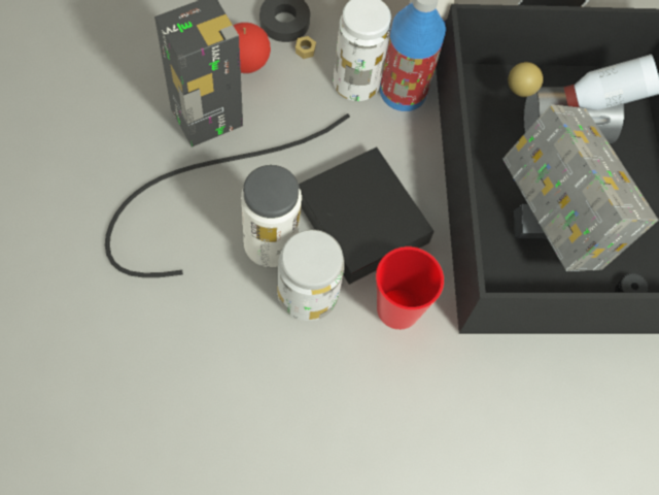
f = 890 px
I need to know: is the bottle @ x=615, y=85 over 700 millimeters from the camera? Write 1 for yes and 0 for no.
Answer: 1
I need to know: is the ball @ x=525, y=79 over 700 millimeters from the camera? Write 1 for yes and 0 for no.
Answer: 1
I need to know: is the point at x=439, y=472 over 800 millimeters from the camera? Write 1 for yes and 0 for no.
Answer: 1
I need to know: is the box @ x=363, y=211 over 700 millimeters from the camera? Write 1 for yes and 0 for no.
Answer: 1
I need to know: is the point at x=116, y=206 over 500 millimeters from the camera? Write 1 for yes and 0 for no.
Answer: 1
